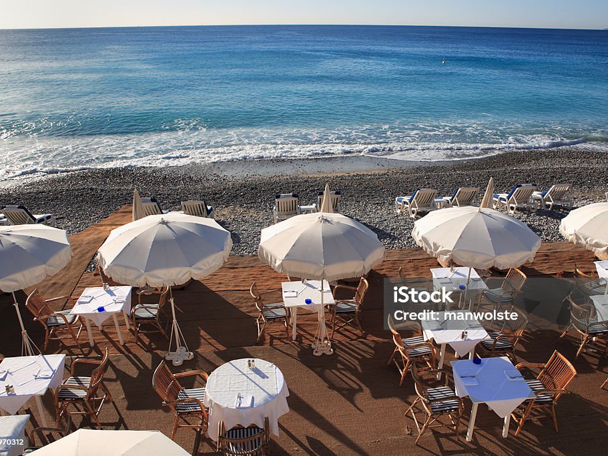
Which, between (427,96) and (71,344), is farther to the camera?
(427,96)

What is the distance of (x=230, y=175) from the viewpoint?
73.5 ft

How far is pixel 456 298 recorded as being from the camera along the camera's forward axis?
831 cm

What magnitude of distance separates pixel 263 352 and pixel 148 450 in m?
3.56

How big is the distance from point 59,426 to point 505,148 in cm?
2794

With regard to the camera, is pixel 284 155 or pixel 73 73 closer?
pixel 284 155

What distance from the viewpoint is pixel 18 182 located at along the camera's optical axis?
22.0m

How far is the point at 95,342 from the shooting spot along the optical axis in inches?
296

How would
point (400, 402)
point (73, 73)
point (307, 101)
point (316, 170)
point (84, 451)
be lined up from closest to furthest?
point (84, 451), point (400, 402), point (316, 170), point (307, 101), point (73, 73)

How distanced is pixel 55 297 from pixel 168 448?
6.56 m

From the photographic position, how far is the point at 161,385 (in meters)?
5.47

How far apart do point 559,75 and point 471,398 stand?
230 feet

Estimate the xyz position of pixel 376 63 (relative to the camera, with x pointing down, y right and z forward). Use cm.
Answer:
(-2893, 1273, 7414)

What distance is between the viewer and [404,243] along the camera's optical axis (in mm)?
11428

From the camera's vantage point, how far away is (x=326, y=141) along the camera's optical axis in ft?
94.3

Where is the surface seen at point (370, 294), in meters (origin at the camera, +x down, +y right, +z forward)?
(1.40, 1.40, 8.80)

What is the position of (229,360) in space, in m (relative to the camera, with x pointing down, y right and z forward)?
(2.16, -1.22, 6.94)

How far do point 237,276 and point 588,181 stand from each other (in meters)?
17.0

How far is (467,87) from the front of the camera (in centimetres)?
4905

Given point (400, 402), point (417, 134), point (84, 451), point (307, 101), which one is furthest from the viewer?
point (307, 101)

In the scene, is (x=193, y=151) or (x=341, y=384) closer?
(x=341, y=384)

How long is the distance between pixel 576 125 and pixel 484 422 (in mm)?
34572

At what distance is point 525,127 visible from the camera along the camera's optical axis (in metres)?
32.3
